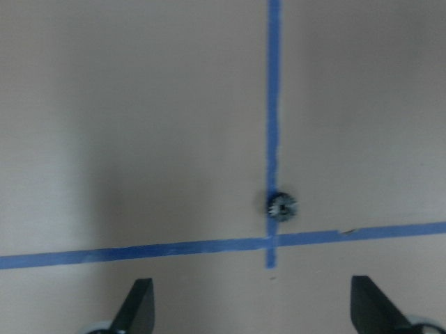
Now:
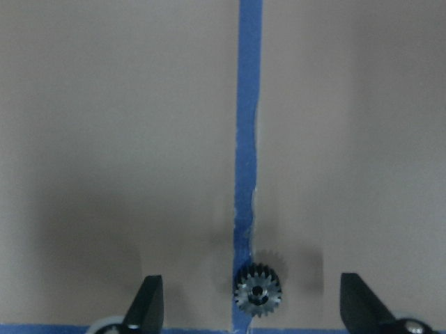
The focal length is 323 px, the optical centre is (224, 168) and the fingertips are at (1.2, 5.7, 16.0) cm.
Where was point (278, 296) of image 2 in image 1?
[295, 210]
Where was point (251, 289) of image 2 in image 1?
[279, 206]
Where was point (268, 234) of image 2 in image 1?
[287, 173]
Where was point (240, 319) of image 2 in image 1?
[271, 228]
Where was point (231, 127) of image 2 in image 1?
[262, 110]
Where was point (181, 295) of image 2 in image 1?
[233, 216]
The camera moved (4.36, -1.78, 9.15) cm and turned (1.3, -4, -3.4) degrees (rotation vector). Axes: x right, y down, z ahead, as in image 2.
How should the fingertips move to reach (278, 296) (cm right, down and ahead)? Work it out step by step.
In image 1: (295, 210)
Lens distortion: small
Without the rotation = (295, 210) rotated by (-1.3, 4, 3.4) degrees = (316, 223)
Parallax in y = 223 - 296 = -73 px
Pixels from centre = 223 - 168 = 55 px
Depth = (focal length × move down - pixels from centre × move ahead) / parallax = (323 × (-1.78) - 55 × 9.15) / (-73) = (-574.94 - 503.25) / (-73) = -1078.19 / (-73) = 14.8 cm
Right of the camera = (x - centre x) × depth / focal length = (278 - 224) × 14.8 / 323 = 2.5 cm
Down from the camera = (y - centre y) × depth / focal length = (296 - 168) × 14.8 / 323 = 5.9 cm
Offset = (right, down, depth) - fingertips = (2.5, 5.9, 14.8) - (1.2, 5.7, 16.0) = (1.3, 0.2, -1.2) cm
Between the fingers? yes
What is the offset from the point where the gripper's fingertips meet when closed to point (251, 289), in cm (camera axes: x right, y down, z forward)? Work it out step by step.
In image 1: (279, 206)
Lens distortion: small
Without the rotation = (279, 206) rotated by (-1.3, 4, 3.4) degrees = (300, 218)
Parallax in y = 218 - 289 = -71 px
Pixels from centre = 218 - 168 = 50 px
Depth = (focal length × move down - pixels from centre × move ahead) / parallax = (323 × (-1.78) - 50 × 9.15) / (-71) = (-574.94 - 457.5) / (-71) = -1032.44 / (-71) = 14.5 cm
Right of the camera = (x - centre x) × depth / focal length = (251 - 224) × 14.5 / 323 = 1.2 cm
Down from the camera = (y - centre y) × depth / focal length = (289 - 168) × 14.5 / 323 = 5.4 cm
Offset = (right, down, depth) - fingertips = (1.2, 5.4, 14.5) - (1.2, 5.7, 16.0) = (0.0, -0.3, -1.5) cm
Between the fingers? yes
